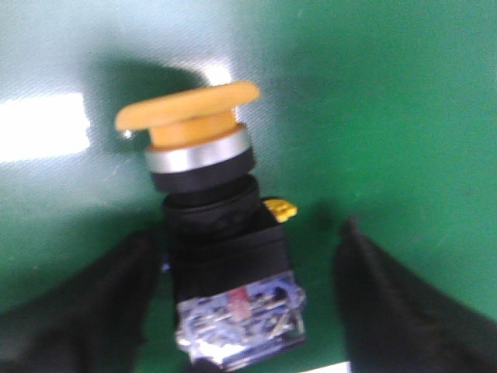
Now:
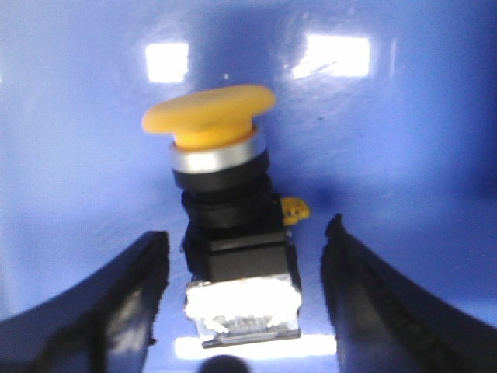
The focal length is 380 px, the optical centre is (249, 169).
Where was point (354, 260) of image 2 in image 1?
on the gripper
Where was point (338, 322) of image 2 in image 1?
on the gripper
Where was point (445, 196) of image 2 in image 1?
out of view
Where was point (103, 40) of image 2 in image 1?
out of view
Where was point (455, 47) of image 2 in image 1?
out of view
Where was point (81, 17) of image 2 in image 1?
out of view
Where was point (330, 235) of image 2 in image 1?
on the gripper
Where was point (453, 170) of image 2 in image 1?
out of view
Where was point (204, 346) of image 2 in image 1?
out of view
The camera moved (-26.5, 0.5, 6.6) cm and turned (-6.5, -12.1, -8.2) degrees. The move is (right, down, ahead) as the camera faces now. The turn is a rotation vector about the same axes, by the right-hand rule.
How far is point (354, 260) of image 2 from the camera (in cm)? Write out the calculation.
Match in image 1: it moves with the camera, so can't triangulate
Depth by eye: about 9.7 cm
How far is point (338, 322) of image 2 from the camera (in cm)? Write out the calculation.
Match in image 1: it moves with the camera, so can't triangulate
Depth by eye: about 10.6 cm
